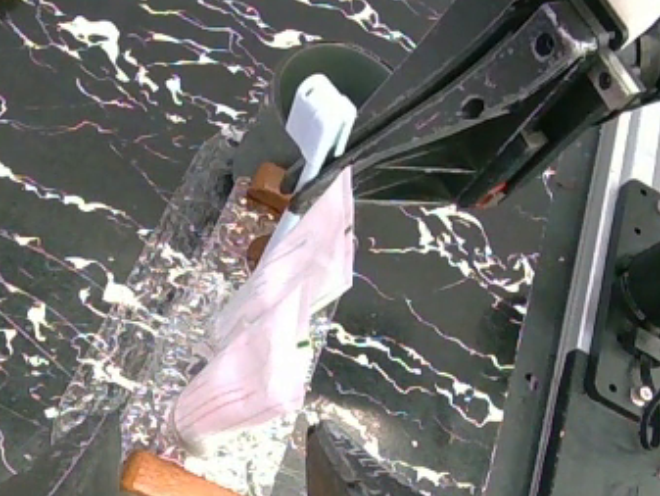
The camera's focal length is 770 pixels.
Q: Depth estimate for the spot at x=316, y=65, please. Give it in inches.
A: Approximately 18.0 inches.
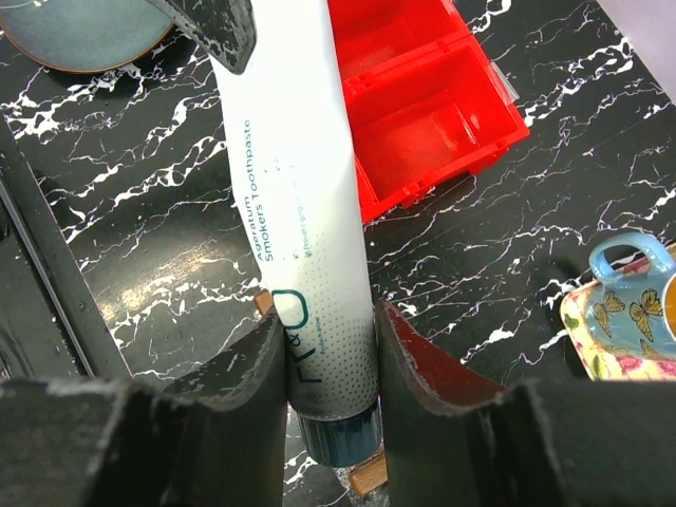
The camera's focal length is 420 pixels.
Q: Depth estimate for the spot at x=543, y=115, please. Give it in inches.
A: Approximately 19.4 inches.
